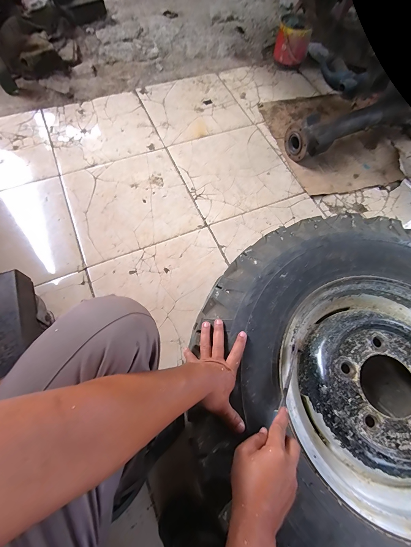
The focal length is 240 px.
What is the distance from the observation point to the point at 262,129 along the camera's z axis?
102.9cm

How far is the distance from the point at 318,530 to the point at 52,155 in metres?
1.233

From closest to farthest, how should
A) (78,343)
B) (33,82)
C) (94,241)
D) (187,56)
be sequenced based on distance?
1. (78,343)
2. (94,241)
3. (33,82)
4. (187,56)

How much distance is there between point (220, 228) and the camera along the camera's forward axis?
0.809 metres

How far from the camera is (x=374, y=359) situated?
25.60 inches

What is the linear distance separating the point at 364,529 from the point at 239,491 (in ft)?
0.801

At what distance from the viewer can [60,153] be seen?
35.81 inches

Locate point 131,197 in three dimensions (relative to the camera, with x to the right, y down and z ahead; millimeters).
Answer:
(-258, -266, 845)

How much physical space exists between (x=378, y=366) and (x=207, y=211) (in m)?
0.671

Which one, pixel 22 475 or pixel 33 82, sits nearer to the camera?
pixel 22 475

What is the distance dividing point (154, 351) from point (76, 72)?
1.352m

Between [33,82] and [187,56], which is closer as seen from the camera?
[33,82]

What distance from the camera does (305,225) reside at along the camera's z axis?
1.927 feet

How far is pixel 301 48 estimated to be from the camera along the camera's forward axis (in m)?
1.158

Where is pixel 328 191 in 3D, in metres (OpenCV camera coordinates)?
(0.453, -0.303, 0.895)

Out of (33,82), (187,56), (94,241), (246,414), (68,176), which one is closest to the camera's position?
(246,414)

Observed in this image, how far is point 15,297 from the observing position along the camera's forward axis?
1.712 feet

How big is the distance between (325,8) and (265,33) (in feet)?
3.032

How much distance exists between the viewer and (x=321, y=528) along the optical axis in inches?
13.72

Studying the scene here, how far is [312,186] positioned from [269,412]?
2.596 feet

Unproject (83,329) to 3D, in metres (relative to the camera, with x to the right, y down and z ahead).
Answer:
(-0.133, 0.062, 0.265)

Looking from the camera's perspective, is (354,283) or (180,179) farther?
(180,179)

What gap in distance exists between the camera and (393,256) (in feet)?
1.797
